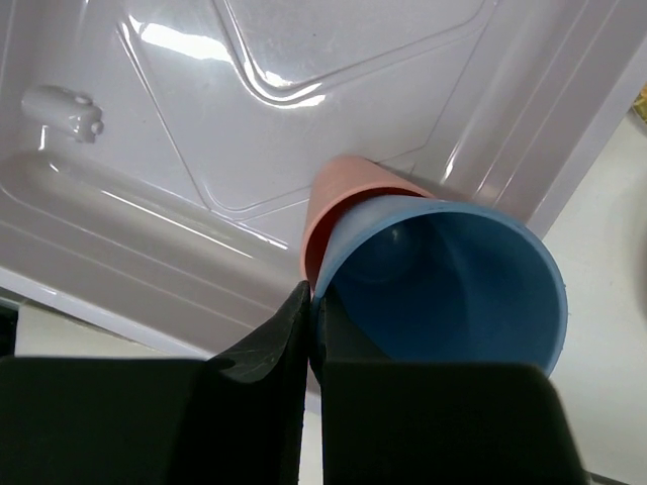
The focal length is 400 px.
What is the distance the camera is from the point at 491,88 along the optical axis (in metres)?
0.305

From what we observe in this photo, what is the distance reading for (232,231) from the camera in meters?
0.348

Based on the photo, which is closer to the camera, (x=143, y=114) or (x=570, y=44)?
(x=570, y=44)

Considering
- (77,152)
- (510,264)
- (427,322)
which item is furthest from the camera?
(77,152)

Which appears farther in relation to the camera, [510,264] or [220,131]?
[220,131]

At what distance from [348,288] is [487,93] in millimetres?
200

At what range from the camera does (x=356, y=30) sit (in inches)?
11.70

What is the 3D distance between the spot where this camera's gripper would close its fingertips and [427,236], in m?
0.093

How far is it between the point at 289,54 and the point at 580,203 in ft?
0.882

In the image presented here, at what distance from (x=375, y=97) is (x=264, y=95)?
0.288ft

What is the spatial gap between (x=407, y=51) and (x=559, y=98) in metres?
0.114

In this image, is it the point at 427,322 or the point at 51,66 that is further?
the point at 51,66

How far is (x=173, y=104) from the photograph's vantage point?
31.8 cm

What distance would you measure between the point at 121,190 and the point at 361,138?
8.25 inches

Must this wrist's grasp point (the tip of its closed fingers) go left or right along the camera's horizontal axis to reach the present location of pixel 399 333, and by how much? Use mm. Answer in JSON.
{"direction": "right", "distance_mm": 38}

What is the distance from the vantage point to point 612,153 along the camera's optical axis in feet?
1.043

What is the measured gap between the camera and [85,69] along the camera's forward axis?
0.312 m

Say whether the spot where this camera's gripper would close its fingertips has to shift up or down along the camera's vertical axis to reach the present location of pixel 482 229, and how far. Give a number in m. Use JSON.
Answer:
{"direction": "up", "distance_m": 0.023}

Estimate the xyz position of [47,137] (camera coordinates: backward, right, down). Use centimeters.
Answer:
(-32.4, -23.6, -8.4)

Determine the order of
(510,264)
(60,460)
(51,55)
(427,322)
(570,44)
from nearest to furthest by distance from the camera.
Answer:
(60,460) < (510,264) < (427,322) < (570,44) < (51,55)

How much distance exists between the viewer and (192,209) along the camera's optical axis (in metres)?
0.344

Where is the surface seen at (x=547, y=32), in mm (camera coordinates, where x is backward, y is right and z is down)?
(-285, 156, -150)

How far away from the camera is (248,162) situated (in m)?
0.330

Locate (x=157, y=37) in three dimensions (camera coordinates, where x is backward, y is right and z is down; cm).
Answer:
(-30.4, -13.6, -15.6)

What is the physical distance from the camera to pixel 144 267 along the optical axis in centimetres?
30.5

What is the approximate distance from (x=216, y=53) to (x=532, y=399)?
333 mm

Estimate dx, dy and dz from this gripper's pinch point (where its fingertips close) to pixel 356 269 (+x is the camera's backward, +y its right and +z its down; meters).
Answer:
(-0.084, 0.020, -0.002)
